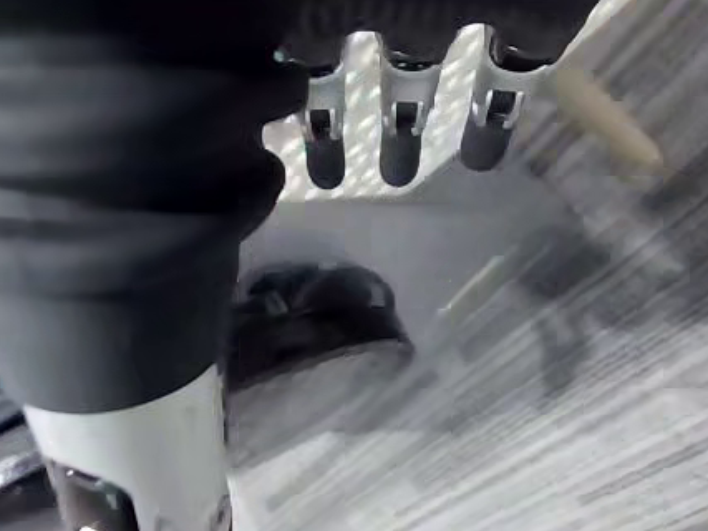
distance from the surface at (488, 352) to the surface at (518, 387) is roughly 57mm
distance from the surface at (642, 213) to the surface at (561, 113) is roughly 143mm
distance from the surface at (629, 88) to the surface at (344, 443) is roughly 653mm
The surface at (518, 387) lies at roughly 657mm from the camera.
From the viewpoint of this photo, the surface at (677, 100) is 537mm away.
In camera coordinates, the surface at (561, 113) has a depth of 592mm.
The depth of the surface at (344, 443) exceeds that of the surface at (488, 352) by 172mm.
